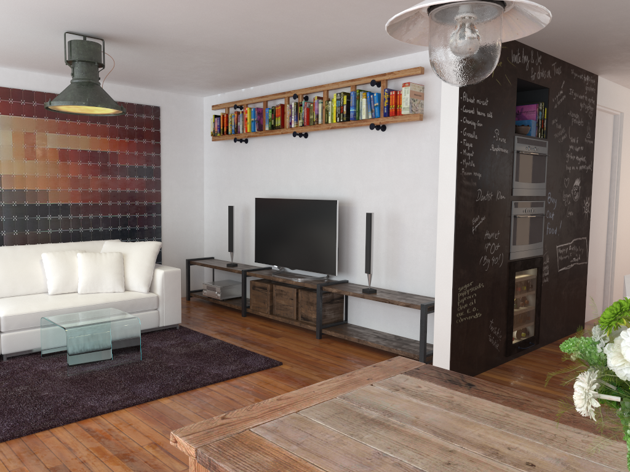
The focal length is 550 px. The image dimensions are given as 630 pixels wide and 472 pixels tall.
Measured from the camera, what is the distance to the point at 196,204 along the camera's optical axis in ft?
22.6

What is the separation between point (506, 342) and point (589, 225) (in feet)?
6.12

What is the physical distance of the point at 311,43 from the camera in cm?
427

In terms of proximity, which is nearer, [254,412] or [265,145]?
[254,412]

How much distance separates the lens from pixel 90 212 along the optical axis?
5.96 metres

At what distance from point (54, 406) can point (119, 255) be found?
1.95 meters

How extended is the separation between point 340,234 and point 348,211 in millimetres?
244

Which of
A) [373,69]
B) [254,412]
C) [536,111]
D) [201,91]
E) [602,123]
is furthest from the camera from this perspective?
[201,91]

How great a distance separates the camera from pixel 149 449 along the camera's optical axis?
2838mm

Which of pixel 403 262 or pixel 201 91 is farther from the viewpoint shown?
pixel 201 91

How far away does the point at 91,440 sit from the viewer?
2.93 meters

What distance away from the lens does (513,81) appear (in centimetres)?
414

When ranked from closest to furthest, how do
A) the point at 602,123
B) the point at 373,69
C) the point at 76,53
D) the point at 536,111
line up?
the point at 76,53 → the point at 536,111 → the point at 373,69 → the point at 602,123

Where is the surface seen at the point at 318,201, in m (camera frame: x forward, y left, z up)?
(5.17, -0.03, 0.32)

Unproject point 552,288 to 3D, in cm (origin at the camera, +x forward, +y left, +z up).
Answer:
(489, -213, -47)

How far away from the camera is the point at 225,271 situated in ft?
21.9

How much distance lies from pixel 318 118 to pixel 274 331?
6.80 ft

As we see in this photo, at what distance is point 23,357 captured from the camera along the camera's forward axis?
168 inches

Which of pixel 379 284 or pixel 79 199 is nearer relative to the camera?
pixel 379 284

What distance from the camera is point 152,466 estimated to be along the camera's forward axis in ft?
8.76

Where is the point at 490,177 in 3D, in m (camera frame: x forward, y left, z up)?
(4.00, -1.29, 0.43)

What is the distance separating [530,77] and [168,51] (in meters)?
2.97

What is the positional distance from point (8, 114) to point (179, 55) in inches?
77.4
